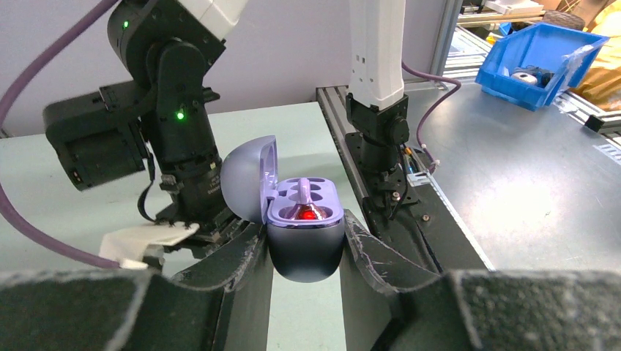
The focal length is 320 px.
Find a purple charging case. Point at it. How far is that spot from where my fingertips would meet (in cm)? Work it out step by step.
Where the fingertips would meet: at (309, 216), depth ≈ 14.9 cm
Purple charging case: at (305, 241), depth ≈ 10.2 cm
Forward = object depth − fingertip depth = 10.2 − 14.9 = -4.7 cm
Right of the fingertips ≈ -0.1 cm
Down from the fingertips ≈ 0.2 cm
Straight-line distance = √(forward² + right² + down²) = √((-4.7)² + (-0.1)² + 0.2²) = 4.7 cm
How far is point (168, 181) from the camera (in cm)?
28.9
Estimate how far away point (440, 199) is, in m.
0.489
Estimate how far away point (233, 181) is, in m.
0.105
